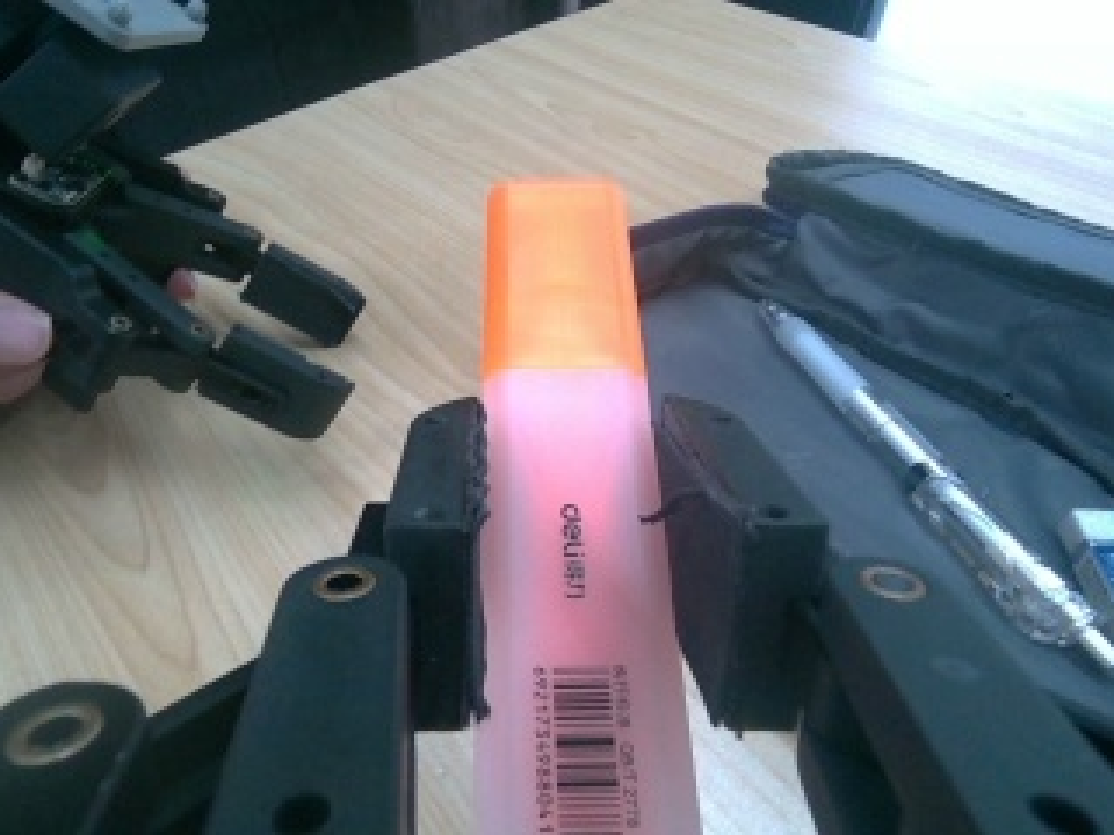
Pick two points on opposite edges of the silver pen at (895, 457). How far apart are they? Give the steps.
True span ≈ 13.4 cm
Edge pixels: (769, 328), (1108, 673)
Apparent span = sqrt((1108 - 769)^2 + (673 - 328)^2) = 484 px
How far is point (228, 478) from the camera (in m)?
0.245
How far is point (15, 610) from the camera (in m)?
0.214
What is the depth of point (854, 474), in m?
0.221
